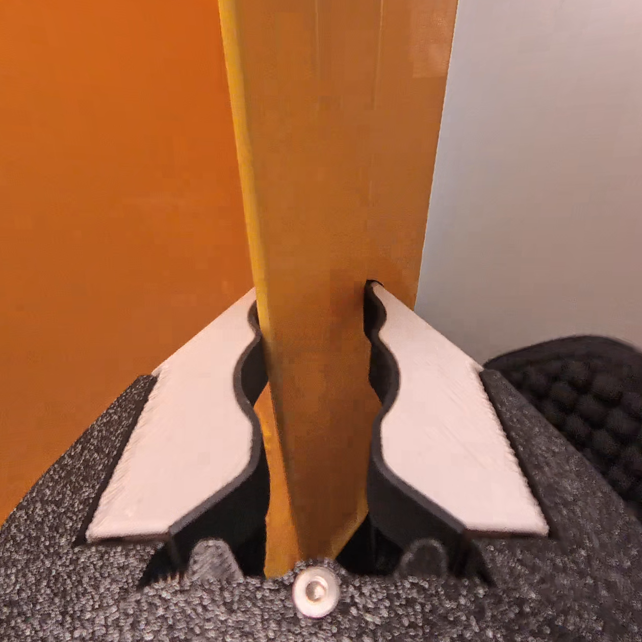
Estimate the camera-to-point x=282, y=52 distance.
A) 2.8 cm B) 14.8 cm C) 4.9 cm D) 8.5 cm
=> D
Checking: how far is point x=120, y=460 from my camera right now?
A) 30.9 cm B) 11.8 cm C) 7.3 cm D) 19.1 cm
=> C
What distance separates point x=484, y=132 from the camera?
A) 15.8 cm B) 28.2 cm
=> B
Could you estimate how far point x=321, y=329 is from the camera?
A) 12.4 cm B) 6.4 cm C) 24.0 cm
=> A
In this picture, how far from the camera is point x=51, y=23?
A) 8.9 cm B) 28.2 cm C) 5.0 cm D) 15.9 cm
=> D
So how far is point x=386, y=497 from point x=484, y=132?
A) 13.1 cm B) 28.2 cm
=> B
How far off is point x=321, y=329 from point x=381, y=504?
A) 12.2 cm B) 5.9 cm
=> B
